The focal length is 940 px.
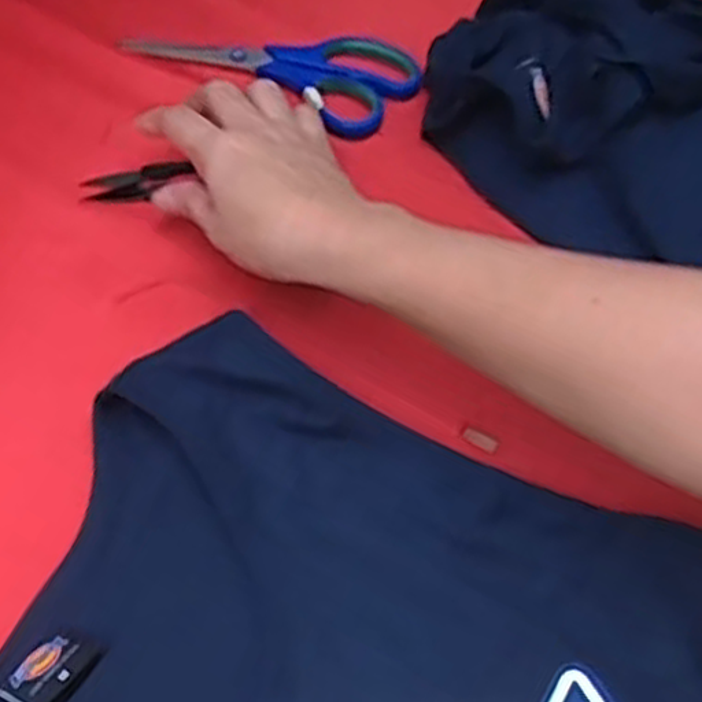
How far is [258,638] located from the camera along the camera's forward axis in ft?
1.33

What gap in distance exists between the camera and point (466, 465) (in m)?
0.47

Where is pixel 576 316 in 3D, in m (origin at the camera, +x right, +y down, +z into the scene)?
(0.090, -0.011, 0.401)

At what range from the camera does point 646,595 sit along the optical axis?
16.81 inches

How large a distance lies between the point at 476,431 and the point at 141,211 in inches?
8.84

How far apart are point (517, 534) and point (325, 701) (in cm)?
12.2

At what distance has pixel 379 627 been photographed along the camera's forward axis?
1.375 feet

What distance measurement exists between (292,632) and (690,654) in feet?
0.57

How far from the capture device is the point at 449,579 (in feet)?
1.42

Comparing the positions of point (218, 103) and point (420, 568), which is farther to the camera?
point (218, 103)

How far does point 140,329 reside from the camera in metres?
0.50

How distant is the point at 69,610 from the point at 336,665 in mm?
124

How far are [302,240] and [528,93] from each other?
17.8cm

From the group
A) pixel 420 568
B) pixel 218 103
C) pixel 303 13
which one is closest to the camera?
pixel 420 568

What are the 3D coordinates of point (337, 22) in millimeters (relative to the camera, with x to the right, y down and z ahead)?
(-12, -207, 658)

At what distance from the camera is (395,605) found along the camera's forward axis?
1.395 feet

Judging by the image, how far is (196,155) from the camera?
489mm

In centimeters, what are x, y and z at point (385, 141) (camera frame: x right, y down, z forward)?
(1.8, -12.1, 60.2)

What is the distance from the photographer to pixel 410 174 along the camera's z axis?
1.920 feet

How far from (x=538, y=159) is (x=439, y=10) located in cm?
15.3

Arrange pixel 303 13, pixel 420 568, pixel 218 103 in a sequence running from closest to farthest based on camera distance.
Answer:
pixel 420 568 → pixel 218 103 → pixel 303 13

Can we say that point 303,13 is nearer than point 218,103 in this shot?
No
